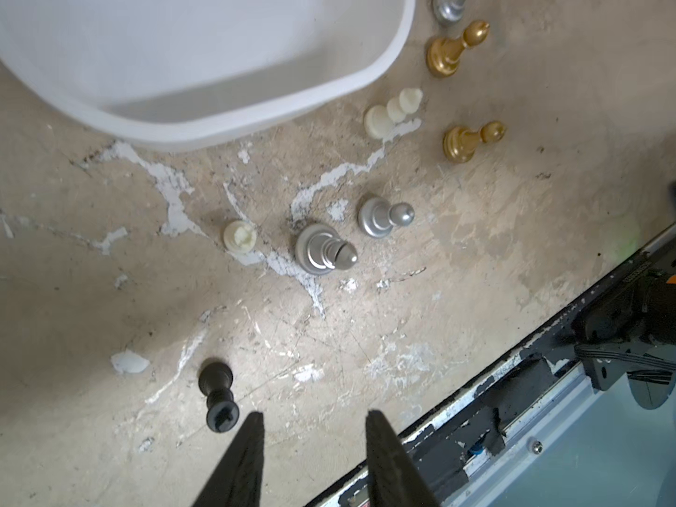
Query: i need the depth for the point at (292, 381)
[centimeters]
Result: About 19.3 cm
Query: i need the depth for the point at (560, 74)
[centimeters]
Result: About 28.8 cm
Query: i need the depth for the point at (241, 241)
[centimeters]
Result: About 15.9 cm
